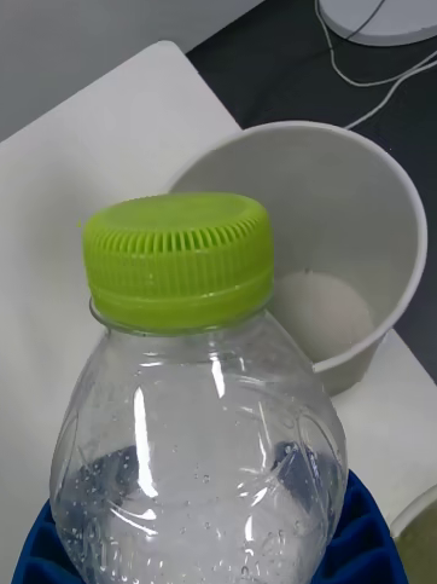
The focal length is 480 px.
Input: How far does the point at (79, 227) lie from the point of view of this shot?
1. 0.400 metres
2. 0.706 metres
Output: 2. 0.706 metres
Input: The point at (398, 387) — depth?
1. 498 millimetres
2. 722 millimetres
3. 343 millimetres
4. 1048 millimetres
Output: 1. 498 millimetres
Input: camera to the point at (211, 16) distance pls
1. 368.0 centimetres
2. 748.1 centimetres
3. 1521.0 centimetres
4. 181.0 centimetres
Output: 4. 181.0 centimetres
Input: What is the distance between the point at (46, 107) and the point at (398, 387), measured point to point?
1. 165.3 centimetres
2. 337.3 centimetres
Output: 1. 165.3 centimetres
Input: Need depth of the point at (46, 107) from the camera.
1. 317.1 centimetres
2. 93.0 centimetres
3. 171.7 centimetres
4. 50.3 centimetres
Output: 3. 171.7 centimetres
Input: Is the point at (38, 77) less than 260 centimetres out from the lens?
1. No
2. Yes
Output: 2. Yes
